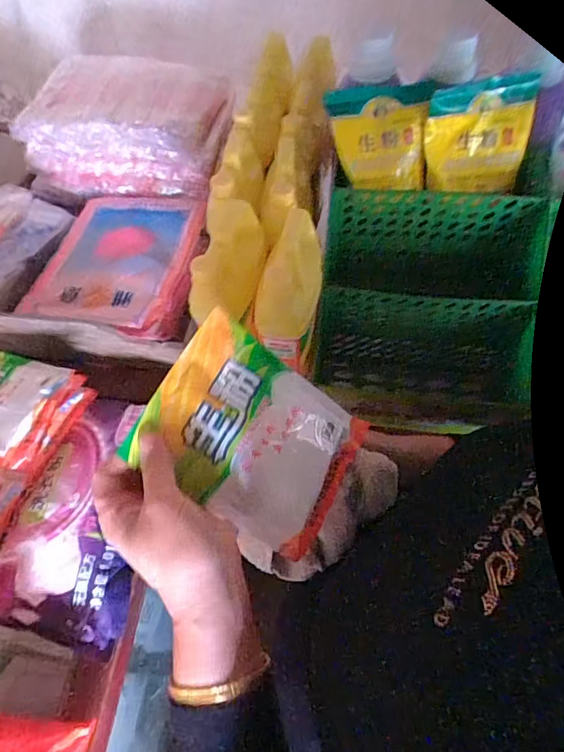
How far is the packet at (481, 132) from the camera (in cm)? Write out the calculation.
Endpoints: (485, 78), (484, 193)
Real size ≈ 13.5 cm
Apparent size = √((485 - 484)² + (193 - 78)²) = 115 px
Focal length ≈ 460 px
Depth = focal length × real size / apparent size = 460 × 13.5 / 115 = 54.0 cm
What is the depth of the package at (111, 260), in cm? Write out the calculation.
Endpoints: (24, 296), (180, 327)
Real size ≈ 25.2 cm
Apparent size = √((180 - 24)² + (327 - 296)²) = 159 px
Depth = focal length × real size / apparent size = 460 × 25.2 / 159 = 72.9 cm
